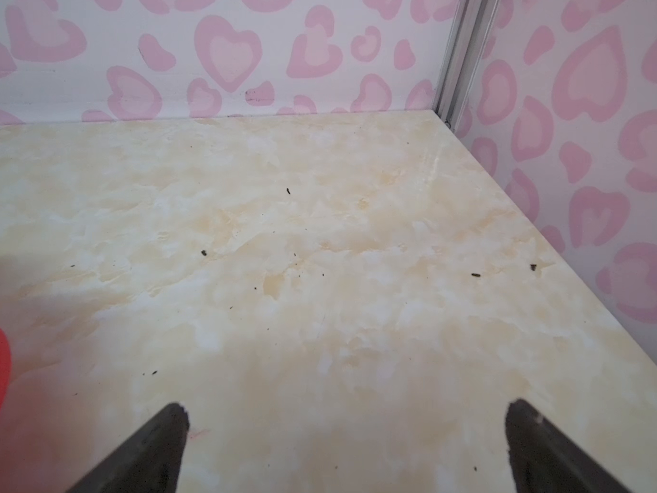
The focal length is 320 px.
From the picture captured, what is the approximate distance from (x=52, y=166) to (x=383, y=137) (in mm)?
332

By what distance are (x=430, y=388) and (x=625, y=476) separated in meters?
0.104

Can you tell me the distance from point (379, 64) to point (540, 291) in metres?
0.327

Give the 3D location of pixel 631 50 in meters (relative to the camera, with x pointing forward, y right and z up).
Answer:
(0.247, 0.249, 0.150)

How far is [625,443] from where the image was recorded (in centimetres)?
17.4

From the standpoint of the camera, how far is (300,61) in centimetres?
39.7

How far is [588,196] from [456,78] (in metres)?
0.228

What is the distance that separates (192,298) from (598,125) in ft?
1.212

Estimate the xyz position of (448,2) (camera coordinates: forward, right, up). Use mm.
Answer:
(383, 149, 284)

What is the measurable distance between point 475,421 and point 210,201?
252 millimetres

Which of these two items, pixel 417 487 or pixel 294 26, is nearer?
pixel 417 487

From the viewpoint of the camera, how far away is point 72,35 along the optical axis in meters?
0.339

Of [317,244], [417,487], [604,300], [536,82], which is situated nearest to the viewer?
[417,487]

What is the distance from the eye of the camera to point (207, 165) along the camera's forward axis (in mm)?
322

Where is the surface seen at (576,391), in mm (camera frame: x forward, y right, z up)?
(192, 152, -83)

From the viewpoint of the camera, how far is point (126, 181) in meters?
0.299

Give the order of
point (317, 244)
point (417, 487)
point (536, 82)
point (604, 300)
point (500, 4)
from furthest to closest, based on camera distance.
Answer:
point (500, 4)
point (536, 82)
point (604, 300)
point (317, 244)
point (417, 487)

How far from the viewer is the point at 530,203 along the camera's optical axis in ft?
1.185

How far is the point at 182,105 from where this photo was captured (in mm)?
405

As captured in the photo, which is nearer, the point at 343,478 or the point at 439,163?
the point at 343,478

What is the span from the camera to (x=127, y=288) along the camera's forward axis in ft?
0.738

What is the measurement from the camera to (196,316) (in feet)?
0.701

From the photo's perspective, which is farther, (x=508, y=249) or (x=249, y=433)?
(x=508, y=249)
